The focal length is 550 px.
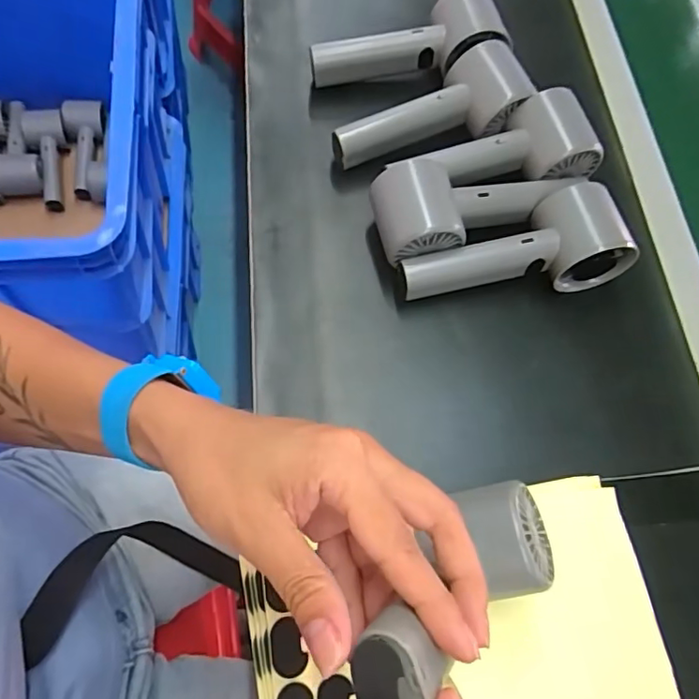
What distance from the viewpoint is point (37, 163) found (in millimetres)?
803

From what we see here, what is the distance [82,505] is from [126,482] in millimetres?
37

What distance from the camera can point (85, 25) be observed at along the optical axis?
73.8 centimetres

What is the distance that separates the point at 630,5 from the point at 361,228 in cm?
80.5

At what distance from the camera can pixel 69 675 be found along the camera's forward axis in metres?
0.33

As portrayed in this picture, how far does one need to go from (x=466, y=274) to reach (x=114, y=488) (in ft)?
1.10

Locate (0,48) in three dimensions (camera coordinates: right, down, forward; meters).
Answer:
(-0.484, -0.417, 0.765)

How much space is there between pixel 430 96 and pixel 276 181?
13.3 cm

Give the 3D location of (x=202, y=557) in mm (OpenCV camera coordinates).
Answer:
(-128, 181, 483)

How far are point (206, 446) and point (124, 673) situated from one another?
0.28 metres

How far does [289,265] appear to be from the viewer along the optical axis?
39.8 cm

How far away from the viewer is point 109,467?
0.47 m

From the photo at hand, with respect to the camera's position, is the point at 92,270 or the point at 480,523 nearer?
the point at 480,523

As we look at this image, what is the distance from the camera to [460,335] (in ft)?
1.26

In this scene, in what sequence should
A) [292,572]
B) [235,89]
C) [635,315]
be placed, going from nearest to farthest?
[292,572], [635,315], [235,89]

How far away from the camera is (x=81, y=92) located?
2.701ft

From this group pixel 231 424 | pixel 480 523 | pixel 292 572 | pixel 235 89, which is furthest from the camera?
pixel 235 89

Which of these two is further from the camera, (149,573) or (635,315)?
(149,573)

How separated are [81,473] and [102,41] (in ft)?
2.01

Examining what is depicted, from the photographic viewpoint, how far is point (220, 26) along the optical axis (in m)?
1.32

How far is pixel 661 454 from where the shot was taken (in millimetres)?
360

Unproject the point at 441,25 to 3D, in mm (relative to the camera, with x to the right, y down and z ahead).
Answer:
(73, -255, 436)

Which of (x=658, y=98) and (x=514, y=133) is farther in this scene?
(x=658, y=98)
